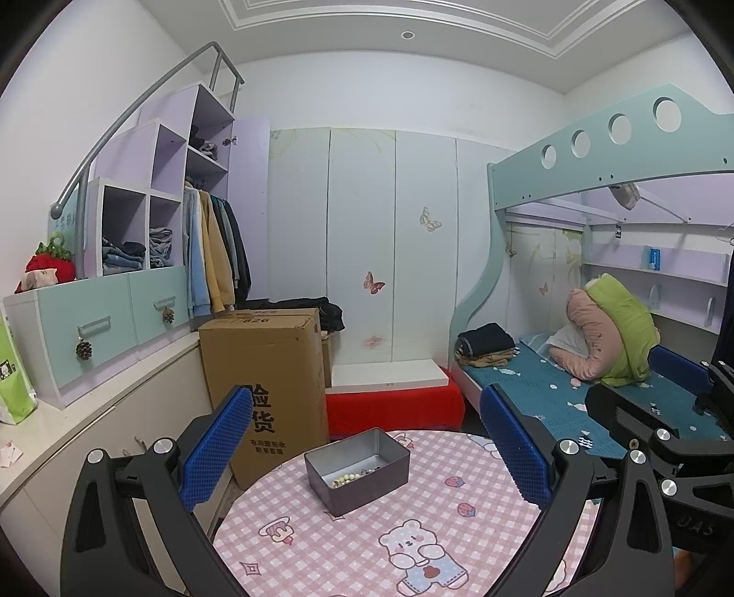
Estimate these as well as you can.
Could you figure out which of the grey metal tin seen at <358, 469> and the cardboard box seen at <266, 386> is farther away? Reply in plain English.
My answer is the cardboard box.

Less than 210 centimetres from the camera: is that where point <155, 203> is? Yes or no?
Yes.

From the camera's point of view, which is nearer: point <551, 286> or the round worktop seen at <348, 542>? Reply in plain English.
The closer one is the round worktop seen at <348, 542>.

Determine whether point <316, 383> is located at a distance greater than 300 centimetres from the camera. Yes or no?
No.

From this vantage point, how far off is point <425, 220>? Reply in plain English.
About 164.8 centimetres.

